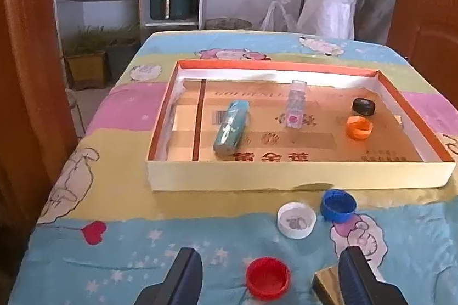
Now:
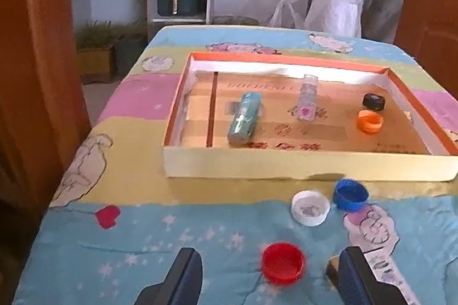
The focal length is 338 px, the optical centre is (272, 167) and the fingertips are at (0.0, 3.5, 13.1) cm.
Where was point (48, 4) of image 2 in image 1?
[29, 17]
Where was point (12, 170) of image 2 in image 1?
out of view
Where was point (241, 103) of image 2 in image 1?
[228, 112]
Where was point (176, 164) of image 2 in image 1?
[161, 179]
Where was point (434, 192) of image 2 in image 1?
[425, 199]
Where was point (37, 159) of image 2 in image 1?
[23, 175]
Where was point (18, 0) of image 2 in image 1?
out of view
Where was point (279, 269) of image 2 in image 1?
[264, 284]
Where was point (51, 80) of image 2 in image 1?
[35, 94]
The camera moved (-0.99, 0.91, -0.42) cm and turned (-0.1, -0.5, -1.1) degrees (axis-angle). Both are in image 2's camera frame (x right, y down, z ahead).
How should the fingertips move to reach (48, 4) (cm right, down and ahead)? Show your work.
In image 1: (29, 17)
Lens distortion: too large to triangulate
Depth by eye ≈ 21.0 cm
Right of the camera ≈ -18.7 cm
Down from the camera ≈ -13.6 cm
From the fingertips = (right, down, depth) - fingertips = (-18.7, -13.6, 21.0) - (0.0, 3.5, 13.1) = (-18.7, -17.1, 7.9) cm
Between the fingers? no
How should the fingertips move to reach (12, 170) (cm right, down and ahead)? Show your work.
In image 1: out of view, so can't triangulate
Depth by eye ≈ 20.7 cm
Right of the camera ≈ -20.5 cm
Down from the camera ≈ 0.2 cm
From the fingertips = (right, down, depth) - fingertips = (-20.5, 0.2, 20.7) - (0.0, 3.5, 13.1) = (-20.5, -3.3, 7.6) cm
Between the fingers? no
